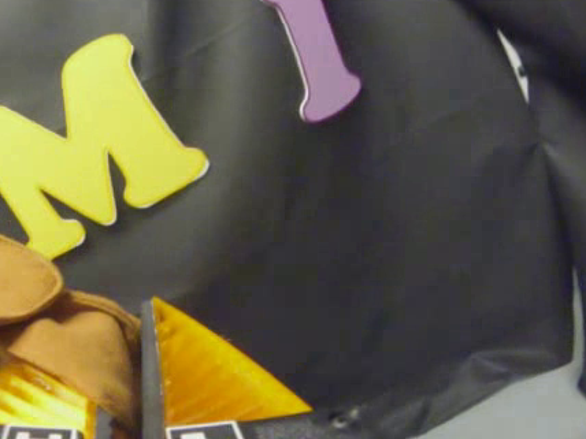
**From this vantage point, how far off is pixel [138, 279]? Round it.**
roughly 70 centimeters

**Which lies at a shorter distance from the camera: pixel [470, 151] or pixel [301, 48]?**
pixel [301, 48]

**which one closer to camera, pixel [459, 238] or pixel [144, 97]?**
pixel [144, 97]

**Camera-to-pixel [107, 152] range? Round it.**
roughly 62 centimeters

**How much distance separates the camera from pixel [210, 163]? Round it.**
roughly 69 centimeters

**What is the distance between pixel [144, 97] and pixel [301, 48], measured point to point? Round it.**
roughly 29 centimeters

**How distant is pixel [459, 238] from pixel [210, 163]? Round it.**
roughly 59 centimeters

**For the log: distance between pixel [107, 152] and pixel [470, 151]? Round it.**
roughly 72 centimeters

